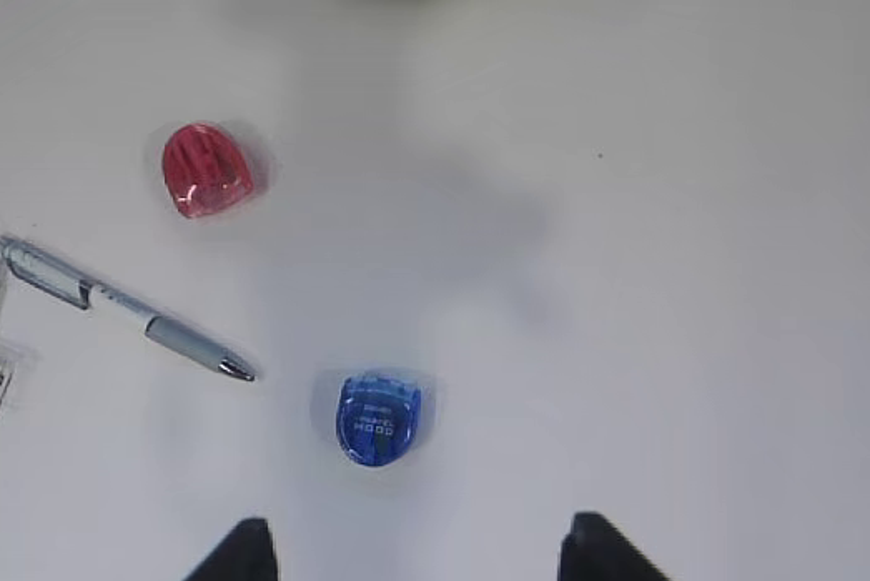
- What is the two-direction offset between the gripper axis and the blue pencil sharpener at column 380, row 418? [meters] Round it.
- left 0.01 m, then down 0.10 m
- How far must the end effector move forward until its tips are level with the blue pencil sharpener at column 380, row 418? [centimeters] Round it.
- about 23 cm
